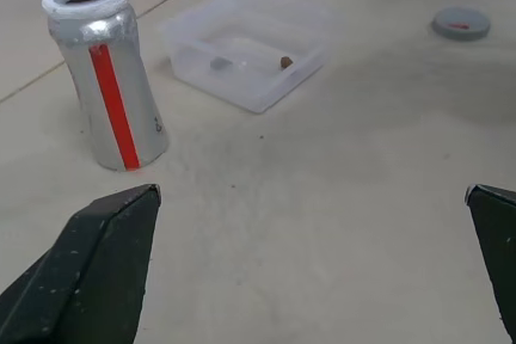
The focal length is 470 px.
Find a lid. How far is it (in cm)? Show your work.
Position in the image: (460, 23)
Endpoints: (431, 22), (490, 27)
Size in the image = sqrt((490 - 431)^2 + (27 - 22)^2) = 59 px
True size ≈ 5.0 cm
Depth = focal length * true size / size in the image = 470 * 5.0 / 59 = 39.8 cm
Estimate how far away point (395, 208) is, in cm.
26.9
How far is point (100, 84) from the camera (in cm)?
25.6
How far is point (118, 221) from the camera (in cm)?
7.8
